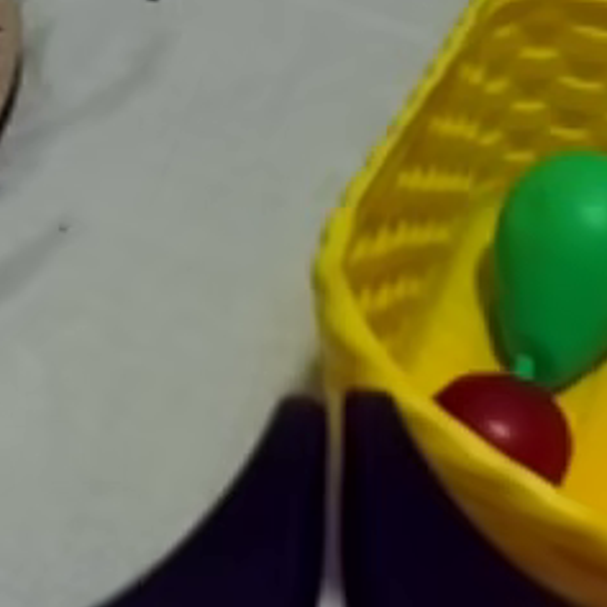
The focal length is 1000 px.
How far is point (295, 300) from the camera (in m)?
0.340
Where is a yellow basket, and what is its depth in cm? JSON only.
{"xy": [600, 62], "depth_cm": 34.9}
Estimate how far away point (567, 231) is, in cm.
31.2
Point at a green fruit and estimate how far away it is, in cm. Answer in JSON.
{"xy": [582, 229], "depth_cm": 31.1}
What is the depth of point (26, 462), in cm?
27.7
